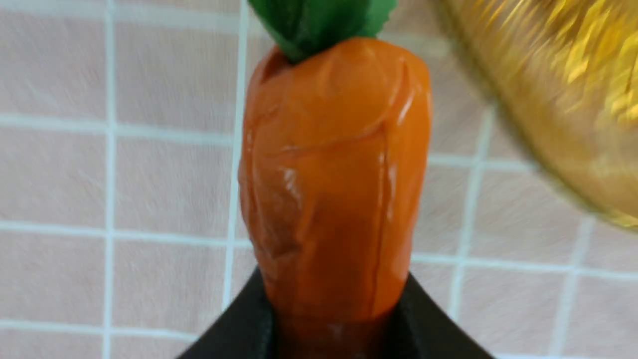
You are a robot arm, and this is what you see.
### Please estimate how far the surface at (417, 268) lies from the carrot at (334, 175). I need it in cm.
10.7cm

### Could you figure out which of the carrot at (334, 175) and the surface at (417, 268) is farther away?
The surface at (417, 268) is more distant.

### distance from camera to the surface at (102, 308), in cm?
16.9cm from the camera.

